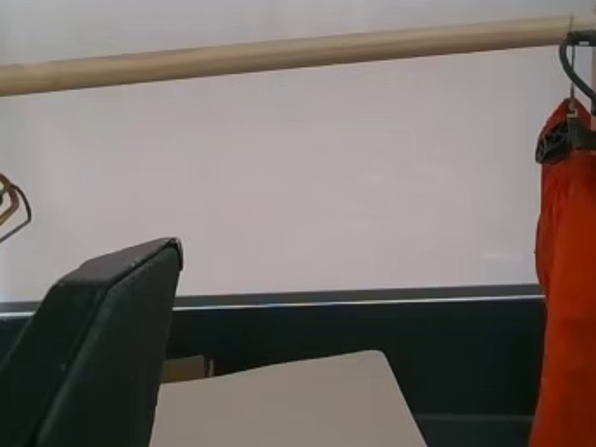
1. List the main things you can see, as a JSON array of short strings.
["wooden rod", "orange garment", "black clip", "part of a hanger", "dark angular object", "pale flat surface", "white panel"]
2. Depth to the surface at (109,387), please. No need to be exact. Don't use digits.
seventy-seven millimetres
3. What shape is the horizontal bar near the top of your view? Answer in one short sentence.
It is long, straight and rounded, like a pole.
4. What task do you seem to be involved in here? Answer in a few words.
Hanging up or taking down clothes
